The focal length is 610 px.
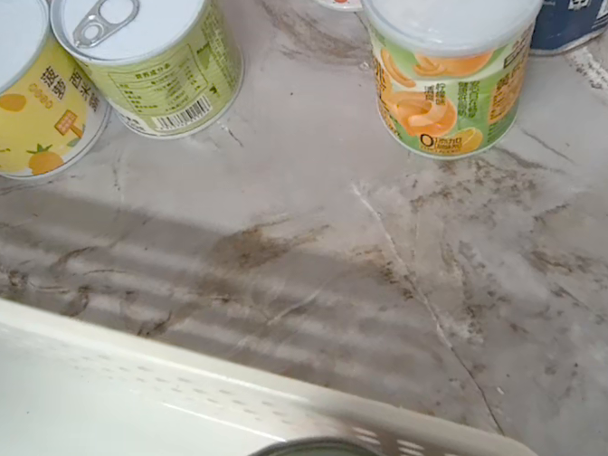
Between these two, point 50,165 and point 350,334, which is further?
point 50,165

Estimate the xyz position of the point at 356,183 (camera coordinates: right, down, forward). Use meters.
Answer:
(0.027, -0.021, 0.300)

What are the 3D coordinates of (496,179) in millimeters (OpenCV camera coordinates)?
(94, -22, 286)

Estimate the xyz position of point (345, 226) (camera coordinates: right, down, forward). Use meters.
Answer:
(0.021, -0.001, 0.293)

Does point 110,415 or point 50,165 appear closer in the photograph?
point 110,415

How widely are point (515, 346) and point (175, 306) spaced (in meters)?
0.154

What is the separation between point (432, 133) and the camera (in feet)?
0.916

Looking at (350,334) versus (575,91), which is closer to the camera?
(350,334)

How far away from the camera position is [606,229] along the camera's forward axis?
0.266 meters

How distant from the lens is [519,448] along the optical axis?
0.547 ft

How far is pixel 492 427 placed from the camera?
0.810ft

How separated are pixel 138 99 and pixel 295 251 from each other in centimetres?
10.2

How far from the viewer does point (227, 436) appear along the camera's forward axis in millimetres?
264

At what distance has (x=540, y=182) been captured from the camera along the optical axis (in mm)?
281

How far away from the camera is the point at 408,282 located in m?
0.276

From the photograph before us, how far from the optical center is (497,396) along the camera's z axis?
25.1 cm

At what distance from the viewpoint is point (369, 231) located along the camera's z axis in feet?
0.948

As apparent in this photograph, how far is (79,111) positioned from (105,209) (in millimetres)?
48

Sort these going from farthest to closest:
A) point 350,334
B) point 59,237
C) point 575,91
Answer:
1. point 59,237
2. point 575,91
3. point 350,334

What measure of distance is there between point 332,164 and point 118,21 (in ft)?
0.385

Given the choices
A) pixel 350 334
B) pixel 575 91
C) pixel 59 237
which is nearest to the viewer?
pixel 350 334

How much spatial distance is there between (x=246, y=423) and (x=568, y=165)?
183mm

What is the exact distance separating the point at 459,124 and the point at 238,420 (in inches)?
5.96
